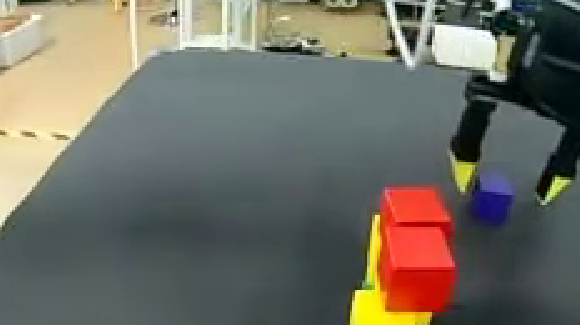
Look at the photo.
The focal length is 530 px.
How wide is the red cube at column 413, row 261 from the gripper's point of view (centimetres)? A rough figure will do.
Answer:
3 centimetres
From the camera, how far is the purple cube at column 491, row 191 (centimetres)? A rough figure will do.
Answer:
46 centimetres
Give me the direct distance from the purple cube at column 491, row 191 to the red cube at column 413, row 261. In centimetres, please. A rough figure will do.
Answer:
24 centimetres
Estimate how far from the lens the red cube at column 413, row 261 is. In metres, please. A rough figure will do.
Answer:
0.24 metres
